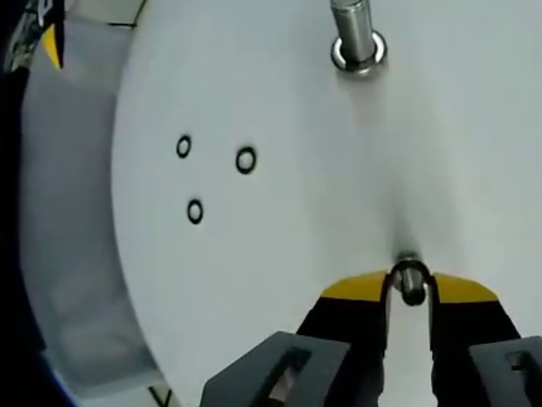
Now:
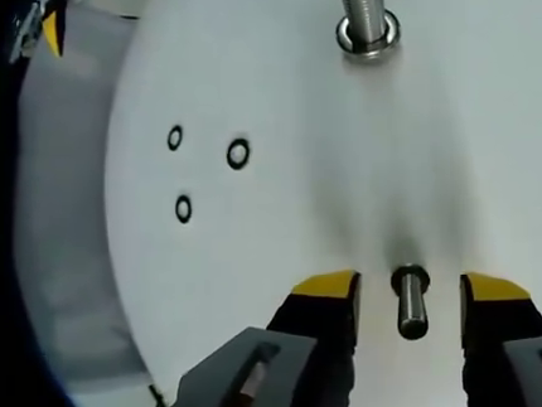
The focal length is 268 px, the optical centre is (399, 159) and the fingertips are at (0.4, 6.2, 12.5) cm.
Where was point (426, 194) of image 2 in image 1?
[416, 198]
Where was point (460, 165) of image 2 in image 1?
[445, 171]
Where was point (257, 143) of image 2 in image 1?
[263, 150]
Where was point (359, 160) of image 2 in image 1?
[355, 167]
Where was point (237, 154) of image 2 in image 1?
[245, 161]
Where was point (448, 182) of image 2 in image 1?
[434, 186]
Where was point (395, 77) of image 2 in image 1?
[385, 92]
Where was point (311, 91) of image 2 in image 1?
[310, 104]
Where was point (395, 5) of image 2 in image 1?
[382, 22]
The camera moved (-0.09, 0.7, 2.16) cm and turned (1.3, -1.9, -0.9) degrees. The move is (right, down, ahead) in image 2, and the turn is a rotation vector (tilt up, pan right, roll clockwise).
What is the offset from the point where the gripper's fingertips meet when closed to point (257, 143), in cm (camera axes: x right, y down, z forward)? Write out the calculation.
Match in image 1: (263, 150)
Lens distortion: large, but it mostly cancels out here
With the camera's turn undone = (263, 150) rotated by (-1.3, 1.9, 0.9) degrees = (274, 154)
Shift in x = 274 - 257 = 17 px
Pixels from centre = 274 - 399 = -125 px
Depth = (focal length · move right - pixels from centre · move ahead) / shift = (268 · (-0.09) - (-125) · 2.16) / 17 = (-24.12 - (-270)) / 17 = 245.88 / 17 = 14.5 cm
Right of the camera ≈ -8.5 cm
Down from the camera ≈ -1.0 cm
From the fingertips = (right, down, depth) - fingertips = (-8.5, -1.0, 14.5) - (0.4, 6.2, 12.5) = (-8.9, -7.2, 2.0) cm
If I closed now, would that point be between the fingertips? no
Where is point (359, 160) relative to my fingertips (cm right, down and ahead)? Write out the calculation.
Match in image 1: (355, 167)
Lens distortion: small
With the camera's turn undone = (355, 167) rotated by (-1.3, 1.9, 0.9) degrees = (364, 172)
Shift in y = 172 - 160 = 12 px
Pixels from centre = 172 - 159 = 13 px
Depth = (focal length · move down - pixels from centre · move ahead) / shift = (268 · 0.7 - 13 · 2.16) / 12 = (187.6 - 28.08) / 12 = 159.52 / 12 = 13.3 cm
Right of the camera = (x - centre x) · depth / focal length = (359 - 399) · 13.3 / 268 = -2.0 cm
Down from the camera = (y - centre y) · depth / focal length = (160 - 159) · 13.3 / 268 = 0.0 cm
From the fingertips = (right, down, depth) - fingertips = (-2.0, 0.0, 13.3) - (0.4, 6.2, 12.5) = (-2.4, -6.2, 0.8) cm
If I closed now, would that point be between the fingertips? no
